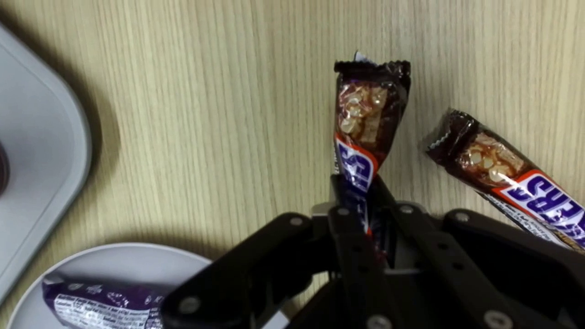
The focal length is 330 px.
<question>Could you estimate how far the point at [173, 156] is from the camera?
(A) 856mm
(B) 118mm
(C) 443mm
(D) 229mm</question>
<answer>D</answer>
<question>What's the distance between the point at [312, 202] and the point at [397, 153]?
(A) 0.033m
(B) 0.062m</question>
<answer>B</answer>
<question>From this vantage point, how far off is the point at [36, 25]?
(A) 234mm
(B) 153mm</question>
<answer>A</answer>
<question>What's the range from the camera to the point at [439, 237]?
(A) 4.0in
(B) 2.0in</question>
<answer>A</answer>
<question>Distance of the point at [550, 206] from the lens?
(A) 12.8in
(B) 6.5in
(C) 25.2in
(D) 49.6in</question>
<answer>B</answer>
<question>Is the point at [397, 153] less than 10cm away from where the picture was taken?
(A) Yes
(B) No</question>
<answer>B</answer>
